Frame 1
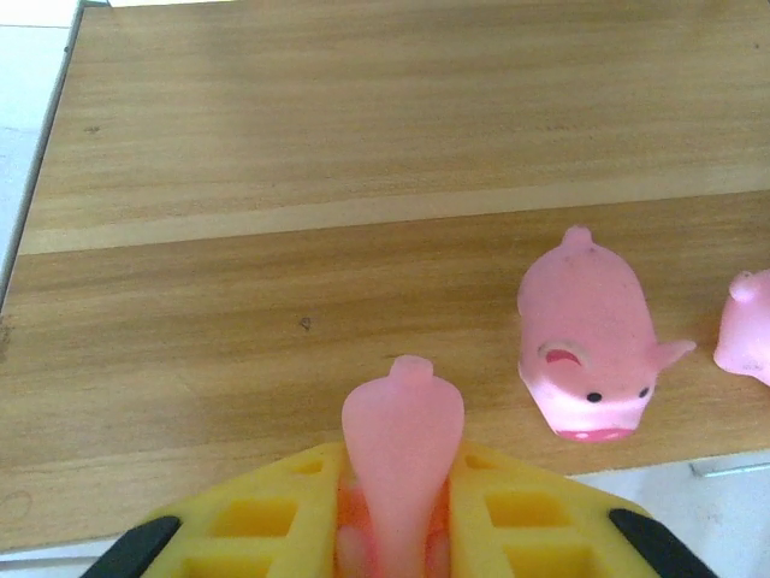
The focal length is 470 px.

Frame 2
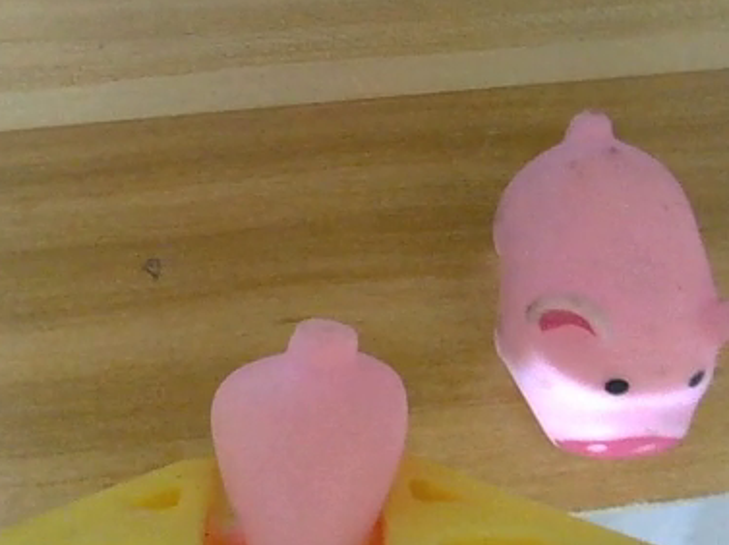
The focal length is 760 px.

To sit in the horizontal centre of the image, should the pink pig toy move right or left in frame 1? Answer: Left
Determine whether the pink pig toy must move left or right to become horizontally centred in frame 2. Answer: Left
